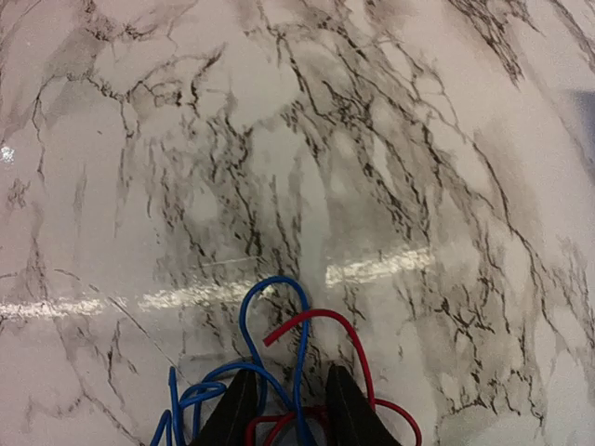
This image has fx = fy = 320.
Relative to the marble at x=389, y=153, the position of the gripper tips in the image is lower.
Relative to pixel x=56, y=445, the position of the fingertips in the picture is higher.
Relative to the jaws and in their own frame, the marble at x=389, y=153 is 34 millimeters to the right, 61 millimeters up and 46 millimeters forward.
